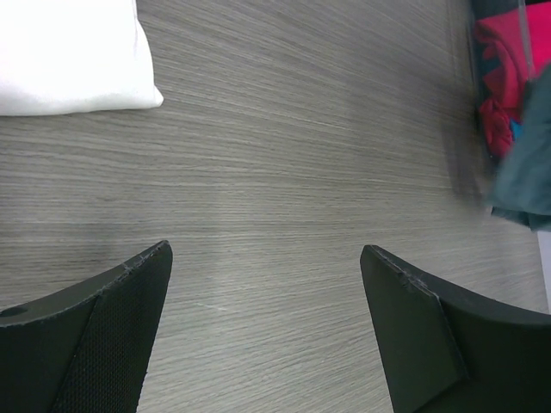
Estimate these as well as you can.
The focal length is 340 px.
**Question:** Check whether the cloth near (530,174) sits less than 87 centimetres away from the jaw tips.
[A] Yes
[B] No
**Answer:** A

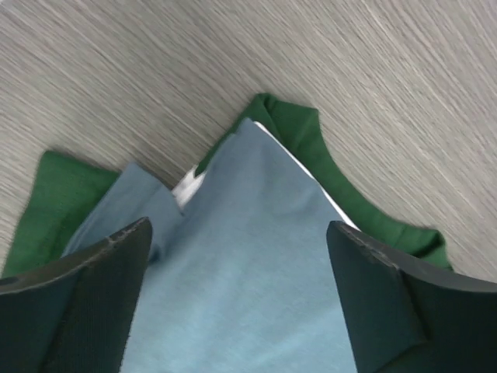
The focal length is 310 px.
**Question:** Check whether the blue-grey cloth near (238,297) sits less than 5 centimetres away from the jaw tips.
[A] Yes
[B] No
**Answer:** B

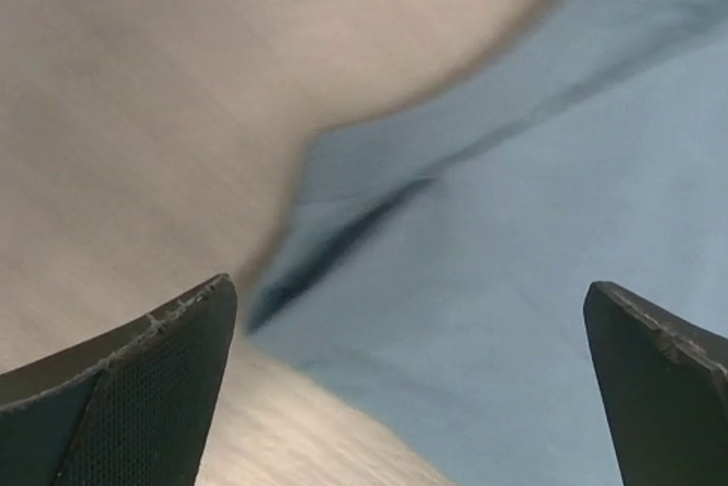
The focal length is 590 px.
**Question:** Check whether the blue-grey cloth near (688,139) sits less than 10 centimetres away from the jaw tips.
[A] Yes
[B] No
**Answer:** B

